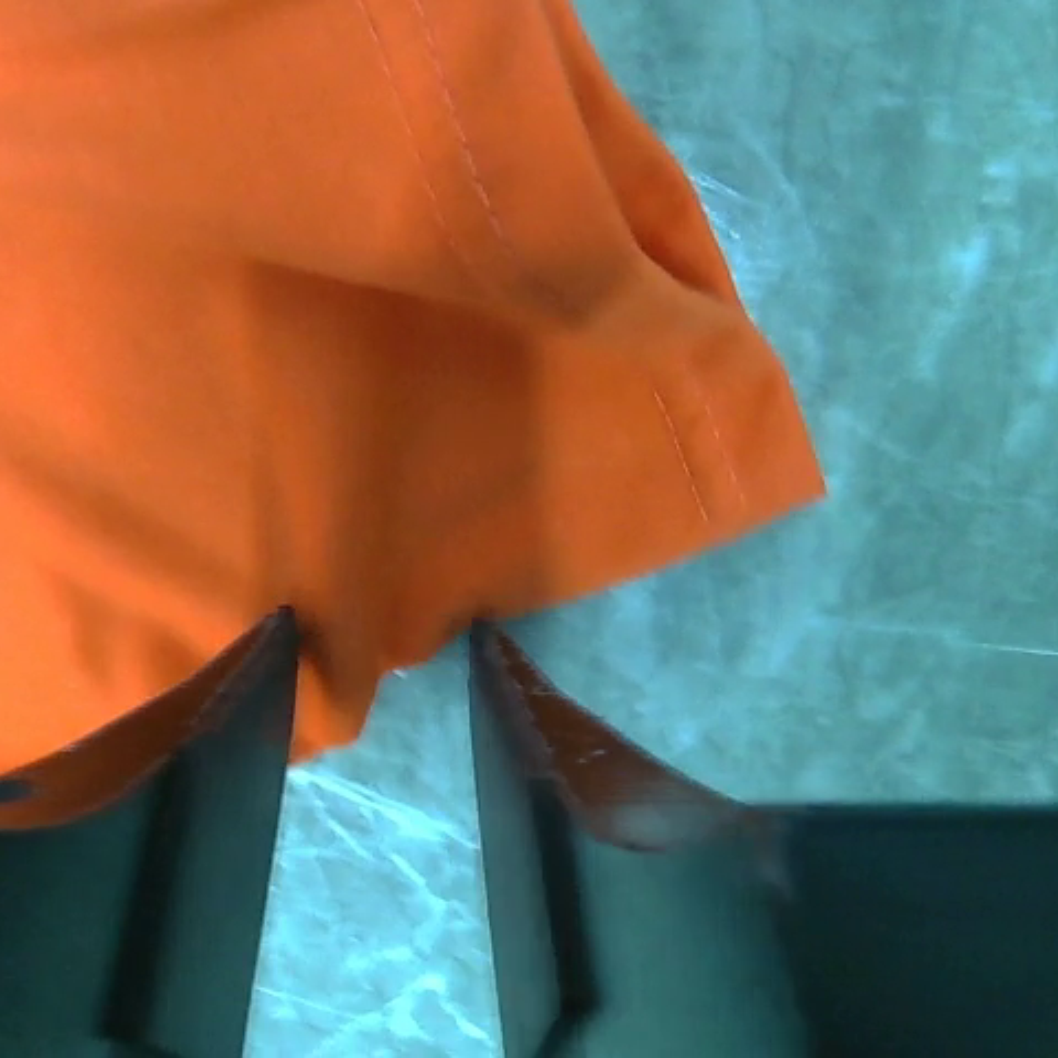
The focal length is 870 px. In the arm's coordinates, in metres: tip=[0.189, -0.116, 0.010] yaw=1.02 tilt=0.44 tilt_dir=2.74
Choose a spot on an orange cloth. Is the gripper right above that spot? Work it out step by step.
Orange cloth: pixel (146, 320)
Spot straight below the gripper: (382, 630)
Gap right in the picture ≈ -0.037 m
Gap up in the picture ≈ 0.052 m
Picture right, in the arm's axes = (cos(yaw), sin(yaw)) = (cos(1.02), sin(1.02)) = (0.523, 0.852)
Picture up, in the arm's axes = (-sin(yaw), cos(yaw)) = (-0.852, 0.523)
Move = gap right × picture right + gap up × picture up = -0.037 × (0.523, 0.852) + 0.052 × (-0.852, 0.523) = (-0.064, -0.004) m
New position = tip + move = (0.189, -0.116) + (-0.064, -0.004) = (0.125, -0.120) m
Length of the move = √((-0.064)² + (-0.004)²) = 0.064 m
Lined up (within 0.02 m)? 0.064 ≥ 0.02, so no
